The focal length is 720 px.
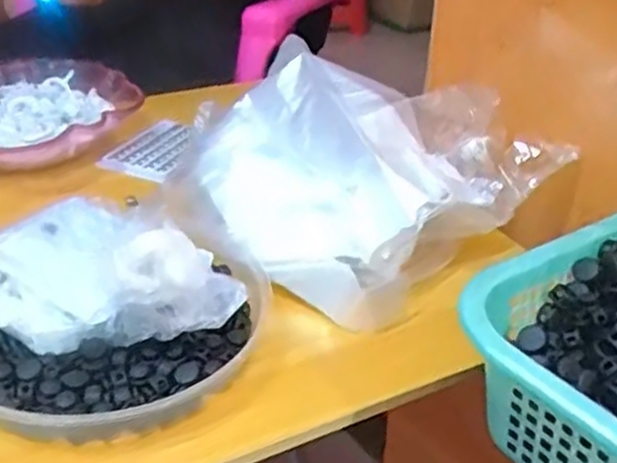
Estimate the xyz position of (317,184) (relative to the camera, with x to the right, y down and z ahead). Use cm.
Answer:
(0.8, -4.2, 64.3)

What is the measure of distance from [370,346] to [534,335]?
0.407ft

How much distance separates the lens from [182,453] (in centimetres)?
43.8

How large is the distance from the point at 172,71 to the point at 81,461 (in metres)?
0.86

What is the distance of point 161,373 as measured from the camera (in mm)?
477

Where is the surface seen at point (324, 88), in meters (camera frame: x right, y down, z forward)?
(0.015, -0.133, 0.673)

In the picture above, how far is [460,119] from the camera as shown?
2.244 ft

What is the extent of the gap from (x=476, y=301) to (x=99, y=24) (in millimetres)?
873

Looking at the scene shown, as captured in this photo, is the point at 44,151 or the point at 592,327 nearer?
the point at 592,327

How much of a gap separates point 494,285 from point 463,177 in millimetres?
240

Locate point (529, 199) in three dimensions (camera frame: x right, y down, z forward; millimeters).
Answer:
(195, -29, 643)

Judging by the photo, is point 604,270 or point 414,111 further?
point 414,111

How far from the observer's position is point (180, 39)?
114.2cm

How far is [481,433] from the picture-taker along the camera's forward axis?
1084mm

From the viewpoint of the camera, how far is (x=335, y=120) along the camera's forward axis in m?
0.66

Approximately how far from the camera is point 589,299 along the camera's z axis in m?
0.48

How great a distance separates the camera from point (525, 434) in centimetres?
42.2

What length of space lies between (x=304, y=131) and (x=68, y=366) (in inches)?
12.23

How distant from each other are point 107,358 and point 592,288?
32.8 cm

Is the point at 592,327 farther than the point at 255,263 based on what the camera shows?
No

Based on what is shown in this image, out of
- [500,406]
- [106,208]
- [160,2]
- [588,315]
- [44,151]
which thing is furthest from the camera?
[160,2]

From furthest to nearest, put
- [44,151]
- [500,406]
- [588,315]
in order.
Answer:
1. [44,151]
2. [588,315]
3. [500,406]

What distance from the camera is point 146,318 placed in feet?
1.53
